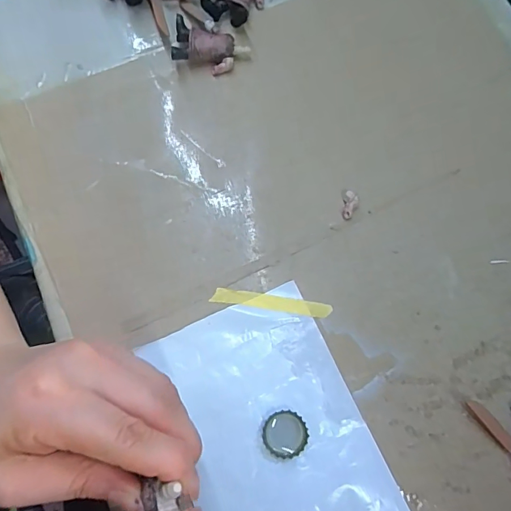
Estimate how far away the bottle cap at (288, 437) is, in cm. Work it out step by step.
Edge pixels: (285, 410), (285, 459)
Physical span ≈ 3.1 cm
Apparent span = 459 - 410 = 49 px
Focal length ≈ 420 px
Depth = focal length · physical span / apparent span = 420 · 3.1 / 49 = 26.6 cm
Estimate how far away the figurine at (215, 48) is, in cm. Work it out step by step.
Edge pixels: (176, 21), (250, 51)
Physical span ≈ 6.3 cm
Apparent span = √((250 - 176)² + (51 - 21)²) = 80 px
Depth = focal length · physical span / apparent span = 420 · 6.3 / 80 = 33.1 cm
